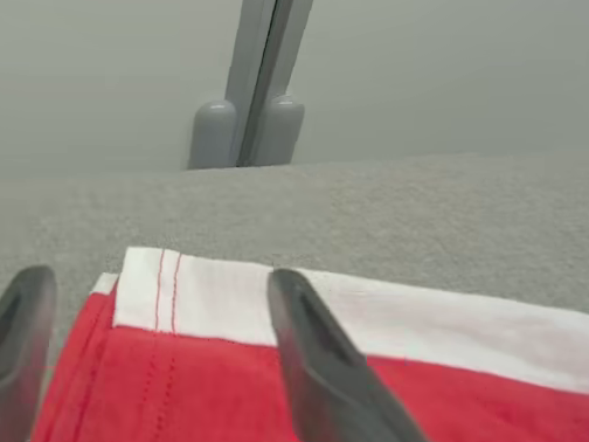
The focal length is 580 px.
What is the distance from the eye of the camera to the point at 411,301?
207mm

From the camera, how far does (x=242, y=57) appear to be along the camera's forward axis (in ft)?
1.626

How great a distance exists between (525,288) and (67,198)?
17.8cm

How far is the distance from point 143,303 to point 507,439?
0.109 m

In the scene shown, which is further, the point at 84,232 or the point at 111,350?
the point at 84,232

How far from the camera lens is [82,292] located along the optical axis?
0.579ft

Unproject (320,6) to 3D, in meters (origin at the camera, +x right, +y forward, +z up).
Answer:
(0.021, 0.499, 0.178)

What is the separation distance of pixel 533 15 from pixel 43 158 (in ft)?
1.519

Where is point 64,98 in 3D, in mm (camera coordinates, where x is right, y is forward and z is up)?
(-186, 453, 102)

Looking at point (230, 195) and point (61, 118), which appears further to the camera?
point (61, 118)

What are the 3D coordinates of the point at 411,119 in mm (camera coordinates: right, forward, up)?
(115, 618, 101)

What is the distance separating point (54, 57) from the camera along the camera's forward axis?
429mm

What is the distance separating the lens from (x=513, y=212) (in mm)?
280

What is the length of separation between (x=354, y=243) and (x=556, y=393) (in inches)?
3.29

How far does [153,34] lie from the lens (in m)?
0.449

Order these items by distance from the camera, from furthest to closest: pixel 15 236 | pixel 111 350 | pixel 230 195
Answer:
1. pixel 230 195
2. pixel 15 236
3. pixel 111 350

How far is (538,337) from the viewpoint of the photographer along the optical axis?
203 millimetres

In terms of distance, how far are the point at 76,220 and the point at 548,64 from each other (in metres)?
0.551

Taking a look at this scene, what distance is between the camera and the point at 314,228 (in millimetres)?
237

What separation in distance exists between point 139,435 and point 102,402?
1.4 cm

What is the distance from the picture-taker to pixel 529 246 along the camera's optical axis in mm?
259

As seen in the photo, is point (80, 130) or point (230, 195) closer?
point (230, 195)

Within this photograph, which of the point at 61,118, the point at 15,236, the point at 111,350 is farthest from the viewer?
the point at 61,118
